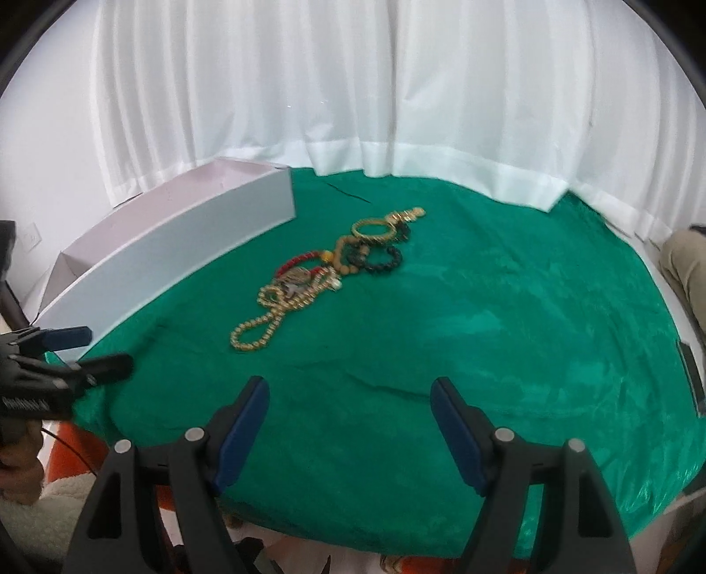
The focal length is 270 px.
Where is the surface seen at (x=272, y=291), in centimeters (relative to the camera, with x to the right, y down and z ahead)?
(-9.2, -1.5, 32.2)

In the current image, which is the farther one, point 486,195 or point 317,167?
point 317,167

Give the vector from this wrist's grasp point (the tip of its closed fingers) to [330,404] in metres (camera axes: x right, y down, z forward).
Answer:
(-0.016, 0.048, 0.087)

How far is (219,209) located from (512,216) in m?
0.542

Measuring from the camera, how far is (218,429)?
73 mm

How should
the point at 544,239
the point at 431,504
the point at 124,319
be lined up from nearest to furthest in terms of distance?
the point at 431,504
the point at 124,319
the point at 544,239

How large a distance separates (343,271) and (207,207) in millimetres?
223

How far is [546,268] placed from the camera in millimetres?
333

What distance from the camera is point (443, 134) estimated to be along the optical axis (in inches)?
20.51

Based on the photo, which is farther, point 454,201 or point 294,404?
point 454,201

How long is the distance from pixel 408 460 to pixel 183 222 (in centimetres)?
39.2

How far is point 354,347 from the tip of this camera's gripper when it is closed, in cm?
13.0

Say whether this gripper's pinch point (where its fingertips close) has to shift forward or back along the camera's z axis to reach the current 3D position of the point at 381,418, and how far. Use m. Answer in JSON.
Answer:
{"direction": "forward", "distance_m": 0.076}

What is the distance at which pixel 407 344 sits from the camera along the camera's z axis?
258mm

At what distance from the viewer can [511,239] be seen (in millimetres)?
389

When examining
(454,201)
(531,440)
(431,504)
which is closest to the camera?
(431,504)

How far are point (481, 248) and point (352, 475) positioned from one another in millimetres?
349

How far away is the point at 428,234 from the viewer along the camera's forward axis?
0.409 m

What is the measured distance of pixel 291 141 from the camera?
662mm

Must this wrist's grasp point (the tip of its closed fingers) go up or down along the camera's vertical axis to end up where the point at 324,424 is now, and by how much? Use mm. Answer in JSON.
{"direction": "down", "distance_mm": 61}

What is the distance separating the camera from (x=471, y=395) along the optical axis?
0.697 feet

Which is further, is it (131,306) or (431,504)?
(131,306)

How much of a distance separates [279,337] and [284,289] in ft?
0.225

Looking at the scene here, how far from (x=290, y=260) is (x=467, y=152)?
19.28 inches

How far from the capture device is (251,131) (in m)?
0.636

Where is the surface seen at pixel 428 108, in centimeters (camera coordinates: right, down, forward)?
(18.3, -44.7, 48.3)

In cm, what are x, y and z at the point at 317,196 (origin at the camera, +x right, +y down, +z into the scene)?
(-6.5, -22.9, 54.5)
